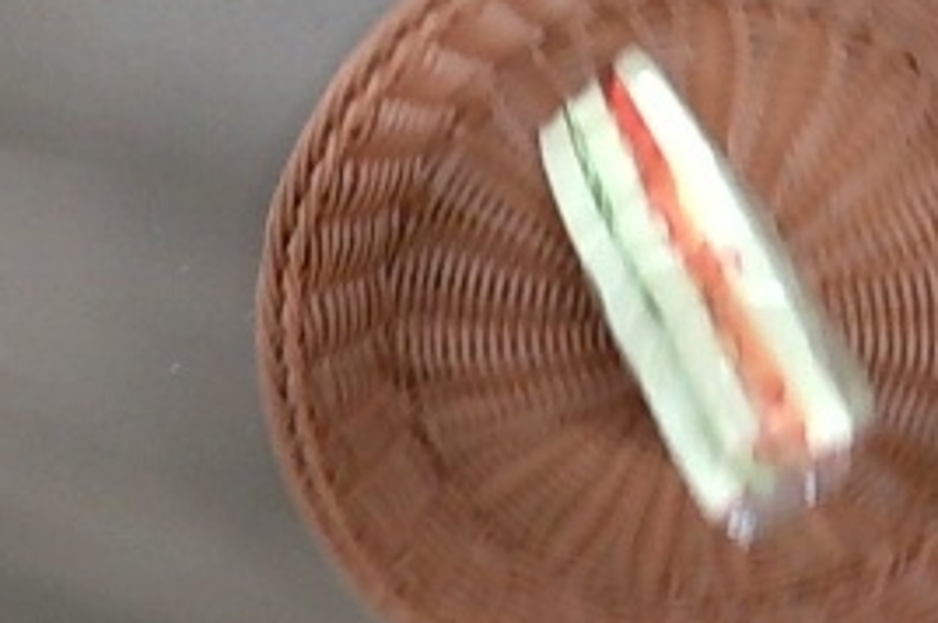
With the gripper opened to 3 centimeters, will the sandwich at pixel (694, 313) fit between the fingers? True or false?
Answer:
false
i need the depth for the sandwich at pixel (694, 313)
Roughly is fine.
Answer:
approx. 15 inches
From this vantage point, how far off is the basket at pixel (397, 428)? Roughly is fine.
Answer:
approx. 19 inches
